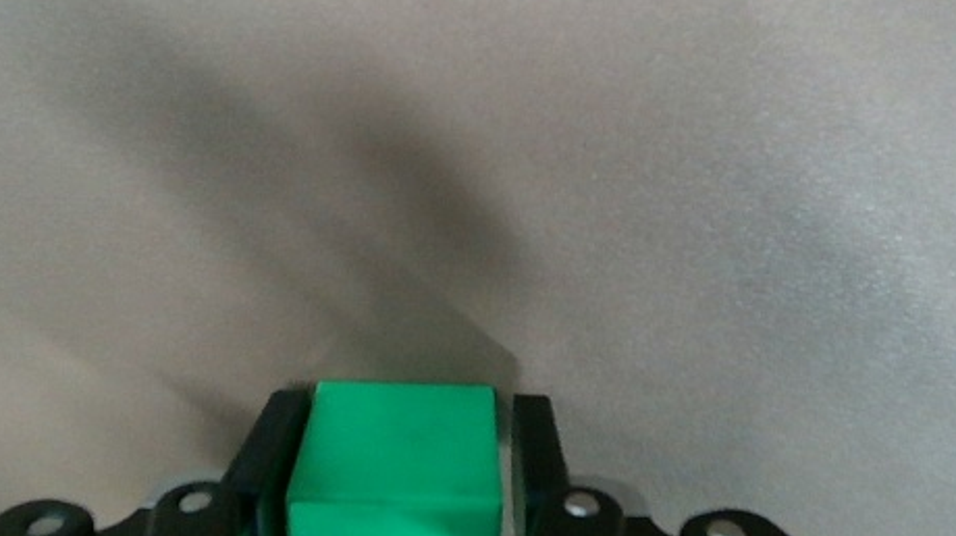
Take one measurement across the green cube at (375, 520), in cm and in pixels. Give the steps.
Real size ≈ 3.0 cm
Endpoints: (287, 520), (501, 520)
Apparent size = 501 - 287 = 214 px
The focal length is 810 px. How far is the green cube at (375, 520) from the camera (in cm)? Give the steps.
Distance from the camera = focal length * real size / apparent size = 810 * 3.0 / 214 = 11.4 cm
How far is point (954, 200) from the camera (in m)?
0.14
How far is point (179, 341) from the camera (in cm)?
15.3
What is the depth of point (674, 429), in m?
0.16
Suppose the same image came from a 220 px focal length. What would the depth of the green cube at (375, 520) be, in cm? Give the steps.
Distance from the camera = focal length * real size / apparent size = 220 * 3.0 / 214 = 3.1 cm
